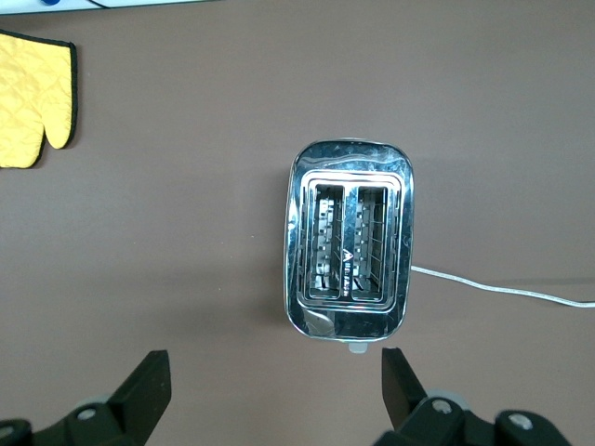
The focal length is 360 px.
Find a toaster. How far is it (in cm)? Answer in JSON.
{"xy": [348, 246], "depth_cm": 43.5}
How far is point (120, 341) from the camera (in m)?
0.64
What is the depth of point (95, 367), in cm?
63.9
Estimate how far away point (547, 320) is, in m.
0.60
